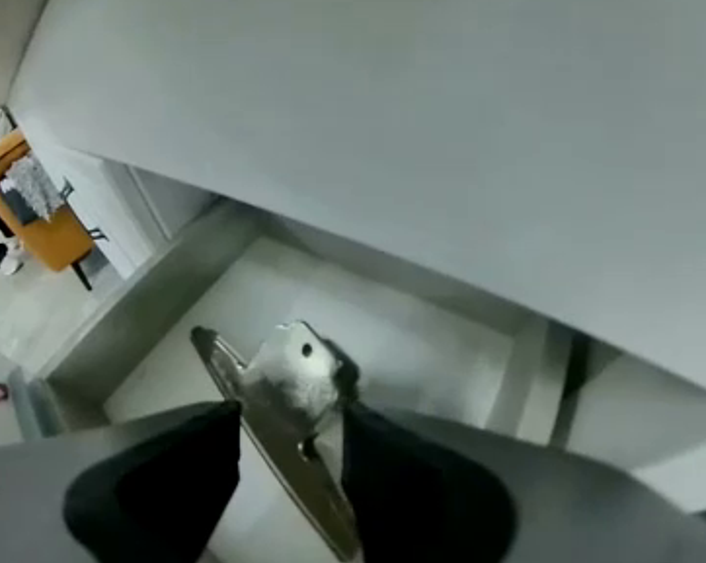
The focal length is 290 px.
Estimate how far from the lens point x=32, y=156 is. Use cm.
The depth is 51.6 centimetres.
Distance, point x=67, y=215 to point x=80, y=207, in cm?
~66.5 centimetres
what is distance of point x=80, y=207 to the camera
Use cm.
Estimated at 30.3 centimetres.
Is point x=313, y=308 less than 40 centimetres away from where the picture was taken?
yep
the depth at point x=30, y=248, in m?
Around 0.624 metres.
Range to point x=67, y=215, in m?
Looks like 0.671 metres.
